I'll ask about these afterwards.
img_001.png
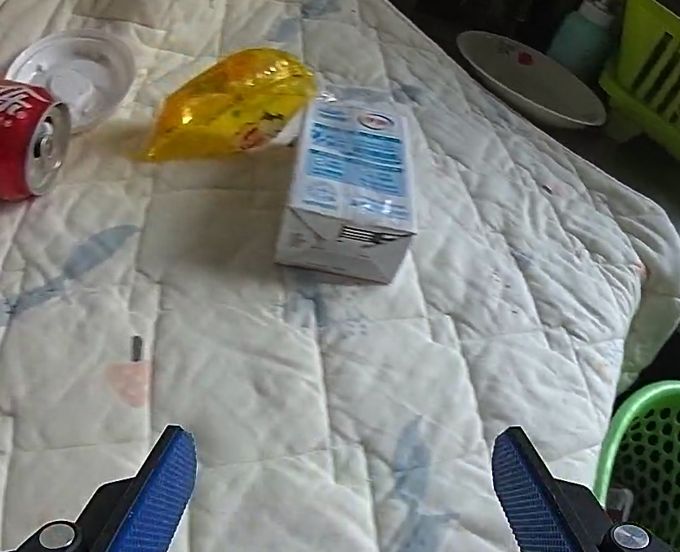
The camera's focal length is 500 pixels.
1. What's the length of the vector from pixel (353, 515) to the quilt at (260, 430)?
about 0.053 m
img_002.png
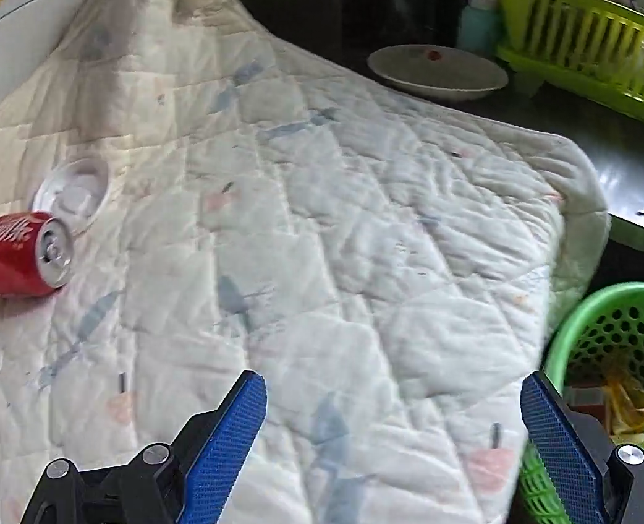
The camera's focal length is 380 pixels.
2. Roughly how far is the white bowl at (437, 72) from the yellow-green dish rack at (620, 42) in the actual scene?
about 0.263 m
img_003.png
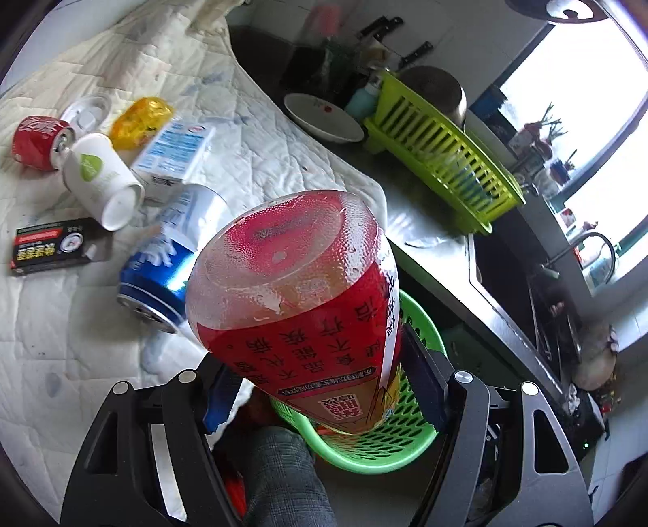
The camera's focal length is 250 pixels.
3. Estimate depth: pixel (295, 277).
about 0.058 m
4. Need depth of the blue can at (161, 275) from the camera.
about 0.134 m
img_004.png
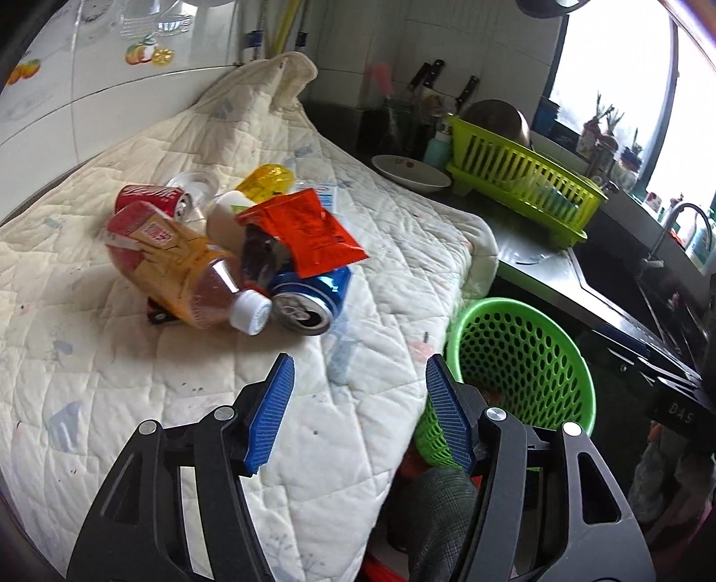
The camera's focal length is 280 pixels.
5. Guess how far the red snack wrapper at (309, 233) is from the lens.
about 0.222 m
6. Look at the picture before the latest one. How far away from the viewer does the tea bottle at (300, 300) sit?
about 0.054 m
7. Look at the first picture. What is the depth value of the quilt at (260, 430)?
about 0.205 m
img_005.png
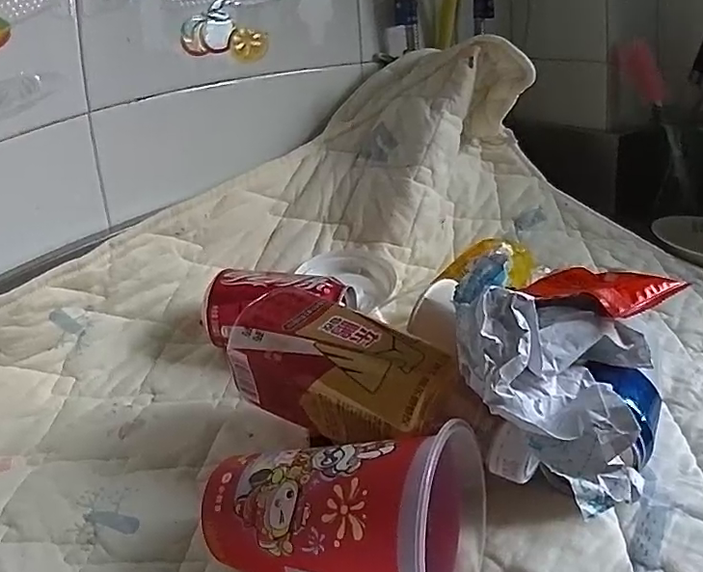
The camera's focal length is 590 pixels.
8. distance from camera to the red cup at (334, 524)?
about 0.213 m
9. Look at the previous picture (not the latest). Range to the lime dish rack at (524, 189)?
about 0.521 m
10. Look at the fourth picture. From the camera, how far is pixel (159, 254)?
about 0.166 m
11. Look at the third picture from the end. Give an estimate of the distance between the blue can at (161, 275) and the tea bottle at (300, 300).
about 0.127 m
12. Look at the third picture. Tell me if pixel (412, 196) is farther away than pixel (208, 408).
yes
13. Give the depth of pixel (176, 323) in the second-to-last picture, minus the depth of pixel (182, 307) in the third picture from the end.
0.073 m
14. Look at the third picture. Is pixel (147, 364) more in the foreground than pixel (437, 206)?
yes
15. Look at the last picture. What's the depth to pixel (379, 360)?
about 0.289 m
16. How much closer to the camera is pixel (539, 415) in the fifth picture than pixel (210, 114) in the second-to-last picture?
0.128 m
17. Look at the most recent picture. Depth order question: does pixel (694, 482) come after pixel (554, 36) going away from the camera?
no
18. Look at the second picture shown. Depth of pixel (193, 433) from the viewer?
about 0.085 m
